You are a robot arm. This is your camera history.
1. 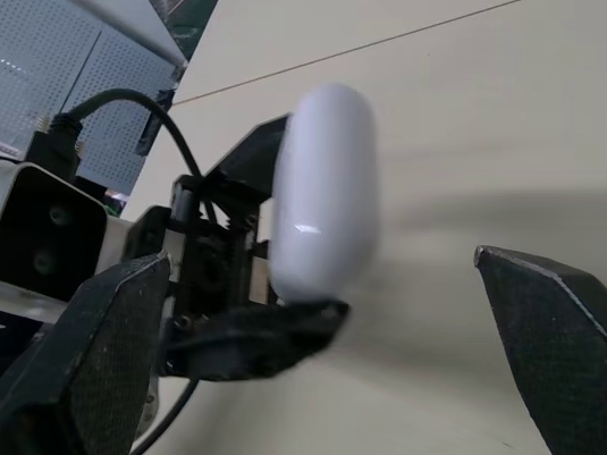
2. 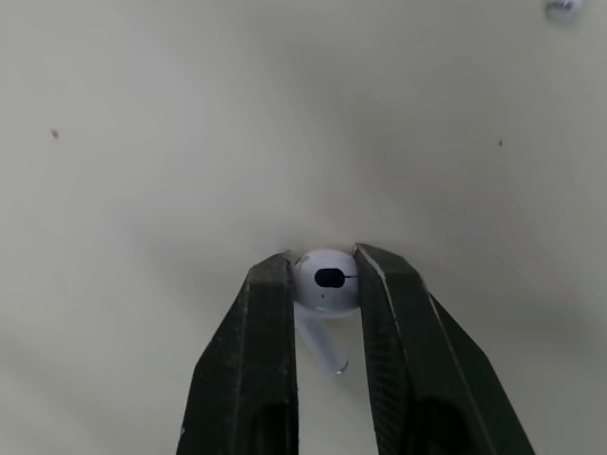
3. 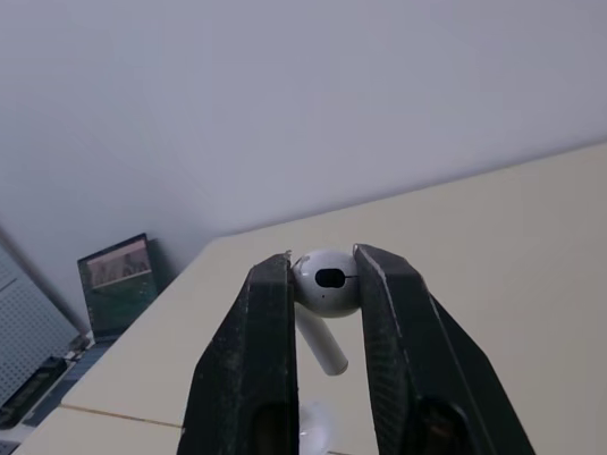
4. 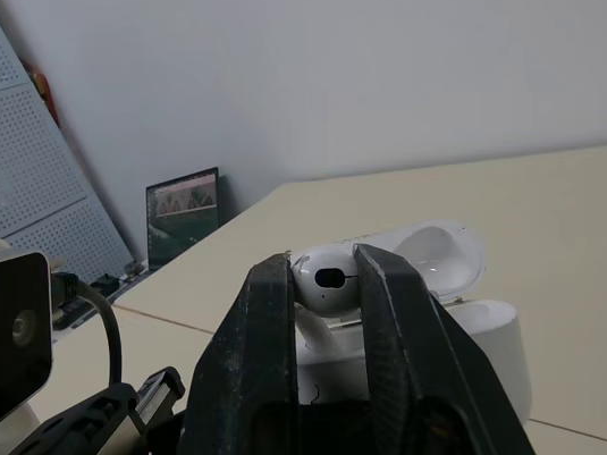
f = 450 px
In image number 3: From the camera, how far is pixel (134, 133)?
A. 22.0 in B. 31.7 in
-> B. 31.7 in
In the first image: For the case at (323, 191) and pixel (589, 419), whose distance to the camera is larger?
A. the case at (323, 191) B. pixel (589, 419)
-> A. the case at (323, 191)
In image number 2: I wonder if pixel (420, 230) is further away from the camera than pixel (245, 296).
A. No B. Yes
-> B. Yes
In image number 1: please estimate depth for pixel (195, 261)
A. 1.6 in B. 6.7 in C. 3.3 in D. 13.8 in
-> B. 6.7 in
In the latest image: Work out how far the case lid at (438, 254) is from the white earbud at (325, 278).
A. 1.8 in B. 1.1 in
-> B. 1.1 in
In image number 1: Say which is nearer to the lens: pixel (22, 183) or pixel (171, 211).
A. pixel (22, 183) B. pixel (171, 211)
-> A. pixel (22, 183)
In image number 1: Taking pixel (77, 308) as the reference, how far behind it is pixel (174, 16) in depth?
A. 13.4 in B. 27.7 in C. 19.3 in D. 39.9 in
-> D. 39.9 in
